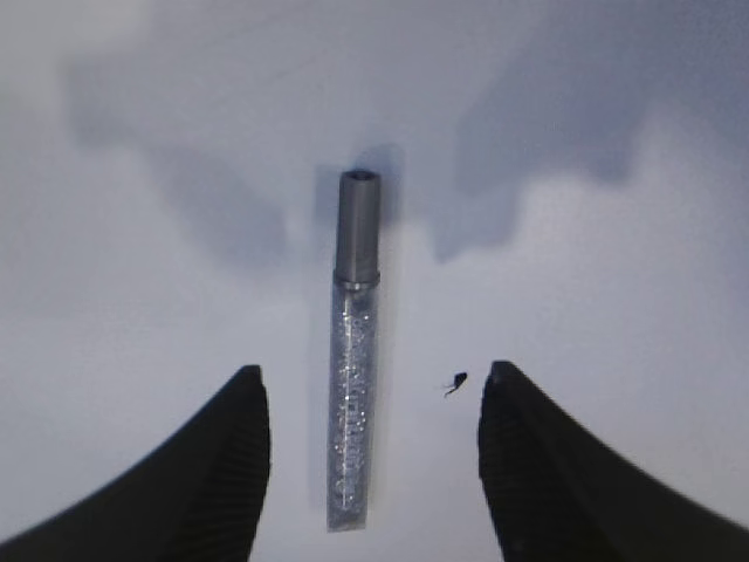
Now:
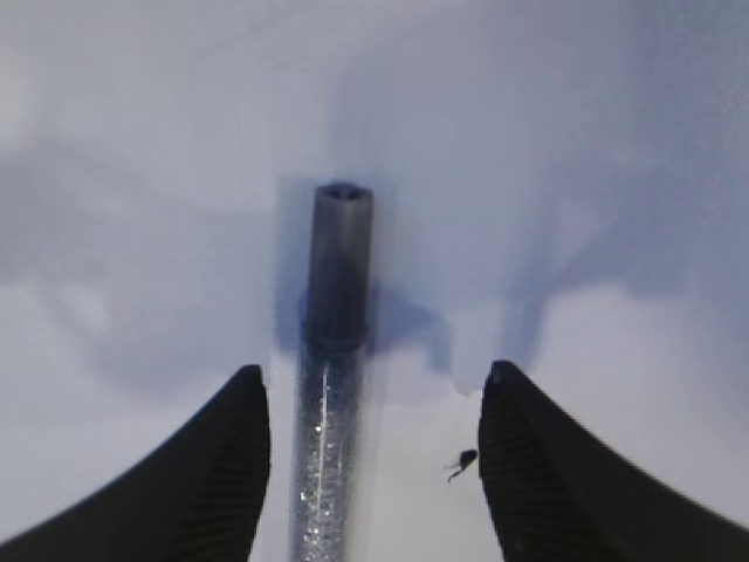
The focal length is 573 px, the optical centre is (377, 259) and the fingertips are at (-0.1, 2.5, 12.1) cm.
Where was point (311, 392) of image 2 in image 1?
[340, 321]
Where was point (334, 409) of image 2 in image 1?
[356, 332]
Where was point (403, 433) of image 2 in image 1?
[411, 359]
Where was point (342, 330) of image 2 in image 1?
[360, 277]
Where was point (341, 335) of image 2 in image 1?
[359, 280]
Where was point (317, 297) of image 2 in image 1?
[342, 250]
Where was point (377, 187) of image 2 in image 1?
[386, 170]
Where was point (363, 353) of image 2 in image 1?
[378, 293]
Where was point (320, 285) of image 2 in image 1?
[344, 241]
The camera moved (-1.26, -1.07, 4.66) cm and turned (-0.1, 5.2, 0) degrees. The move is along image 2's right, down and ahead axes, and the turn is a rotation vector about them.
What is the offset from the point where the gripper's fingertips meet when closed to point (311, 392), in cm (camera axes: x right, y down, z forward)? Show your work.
Same point in image 1: (340, 321)
Lens distortion: small
Without the rotation = (340, 321) rotated by (0.1, -5.2, 0) degrees = (287, 321)
Disparity in y = 321 − 392 = -71 px
Pixels from centre = 321 − 259 = 62 px
Depth = (focal length × move down − pixels from centre × move ahead) / disparity = (573 × (-1.07) − 62 × 4.66) / (-71) = (-613.11 − 288.92) / (-71) = -902.03 / (-71) = 12.7 cm
Right of the camera = (x − centre x) × depth / focal length = (311 − 377) × 12.7 / 573 = -1.5 cm
Down from the camera = (y − centre y) × depth / focal length = (392 − 259) × 12.7 / 573 = 2.9 cm
From the fingertips = (right, down, depth) − fingertips = (-1.5, 2.9, 12.7) − (-0.1, 2.5, 12.1) = (-1.4, 0.4, 0.6) cm
If I closed now, would that point be between the fingertips? yes
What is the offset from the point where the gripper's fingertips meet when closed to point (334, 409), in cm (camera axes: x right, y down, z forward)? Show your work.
Same point in image 1: (356, 332)
Lens distortion: small
Without the rotation = (356, 332) rotated by (0.1, -5.2, 0) degrees = (304, 332)
Disparity in y = 332 − 409 = -77 px
Pixels from centre = 332 − 259 = 73 px
Depth = (focal length × move down − pixels from centre × move ahead) / disparity = (573 × (-1.07) − 73 × 4.66) / (-77) = (-613.11 − 340.18) / (-77) = -953.29 / (-77) = 12.4 cm
Right of the camera = (x − centre x) × depth / focal length = (334 − 377) × 12.4 / 573 = -0.9 cm
Down from the camera = (y − centre y) × depth / focal length = (409 − 259) × 12.4 / 573 = 3.2 cm
From the fingertips = (right, down, depth) − fingertips = (-0.9, 3.2, 12.4) − (-0.1, 2.5, 12.1) = (-0.8, 0.7, 0.3) cm
If I closed now, would that point be between the fingertips? yes
